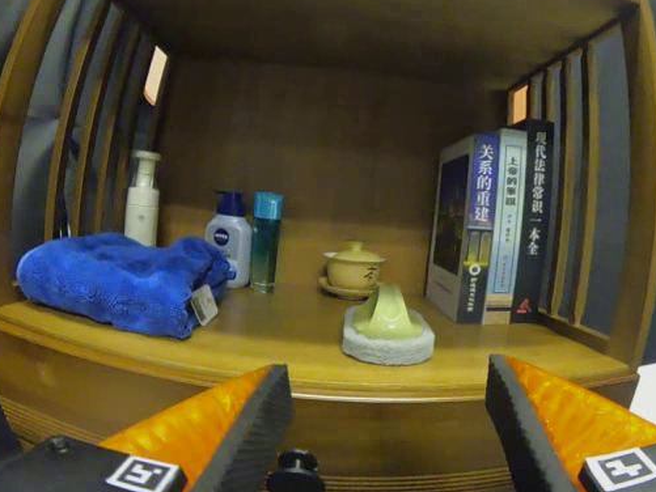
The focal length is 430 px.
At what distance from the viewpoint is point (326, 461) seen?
28.7 cm

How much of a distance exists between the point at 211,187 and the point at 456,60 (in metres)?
0.423

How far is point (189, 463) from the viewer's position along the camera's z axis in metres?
0.092

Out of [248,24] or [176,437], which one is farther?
[248,24]

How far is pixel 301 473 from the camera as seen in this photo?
0.259 meters

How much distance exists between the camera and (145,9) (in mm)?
424

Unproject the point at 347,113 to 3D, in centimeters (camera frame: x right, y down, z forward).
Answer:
(2.7, -23.2, 62.9)

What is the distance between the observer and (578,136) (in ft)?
1.403

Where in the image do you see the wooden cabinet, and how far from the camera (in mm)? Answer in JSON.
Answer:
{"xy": [341, 21], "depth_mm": 445}

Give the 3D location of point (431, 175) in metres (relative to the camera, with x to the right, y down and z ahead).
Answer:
(0.158, -0.122, 0.637)

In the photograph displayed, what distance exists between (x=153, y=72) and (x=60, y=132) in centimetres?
24.2

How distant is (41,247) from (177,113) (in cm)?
38.1

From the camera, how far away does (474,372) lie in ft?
1.039

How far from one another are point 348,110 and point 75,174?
0.411 meters

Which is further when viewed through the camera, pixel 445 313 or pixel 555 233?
pixel 445 313

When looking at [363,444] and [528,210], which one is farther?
[528,210]

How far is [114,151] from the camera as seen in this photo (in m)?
0.503

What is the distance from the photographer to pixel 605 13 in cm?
30.7
